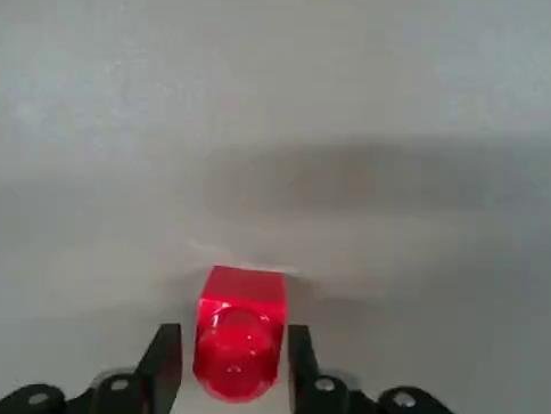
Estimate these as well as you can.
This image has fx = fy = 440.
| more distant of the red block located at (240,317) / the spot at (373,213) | The spot at (373,213). |
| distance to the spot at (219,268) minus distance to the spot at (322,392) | 3.0 inches. |
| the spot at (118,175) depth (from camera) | 6.9 inches. |
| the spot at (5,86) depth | 6.6 inches. |
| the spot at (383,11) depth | 6.6 inches. |
